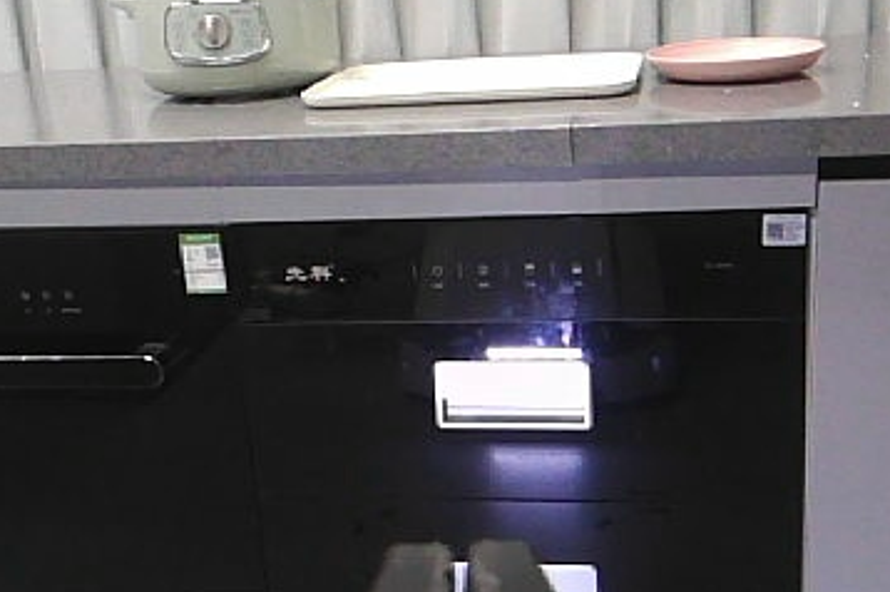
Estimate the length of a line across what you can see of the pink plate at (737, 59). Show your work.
True span ≈ 18.5 cm
Opposite edges: (647, 59), (819, 59)
Apparent span = 819 - 647 = 172 px
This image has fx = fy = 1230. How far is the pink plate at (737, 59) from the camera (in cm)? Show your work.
Distance = focal length * true span / apparent span = 1230 * 18.5 / 172 = 132.3 cm
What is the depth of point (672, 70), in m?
1.360
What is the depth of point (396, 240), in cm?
124.8
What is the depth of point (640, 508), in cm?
130.4
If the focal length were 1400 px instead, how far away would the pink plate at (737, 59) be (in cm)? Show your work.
Distance = focal length * true span / apparent span = 1400 * 18.5 / 172 = 150.6 cm
